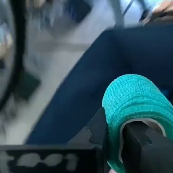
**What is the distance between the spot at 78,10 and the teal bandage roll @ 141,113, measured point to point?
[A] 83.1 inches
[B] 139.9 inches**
[B]

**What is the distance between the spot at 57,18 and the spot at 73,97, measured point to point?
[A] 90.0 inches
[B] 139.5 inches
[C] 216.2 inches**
[B]

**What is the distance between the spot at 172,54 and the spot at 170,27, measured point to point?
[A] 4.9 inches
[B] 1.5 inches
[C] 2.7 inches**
[C]

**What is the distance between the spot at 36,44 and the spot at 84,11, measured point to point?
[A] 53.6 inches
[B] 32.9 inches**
[A]

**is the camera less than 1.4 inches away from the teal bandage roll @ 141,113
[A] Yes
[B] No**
[B]

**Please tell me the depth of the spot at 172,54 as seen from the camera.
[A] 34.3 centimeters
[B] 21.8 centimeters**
[A]

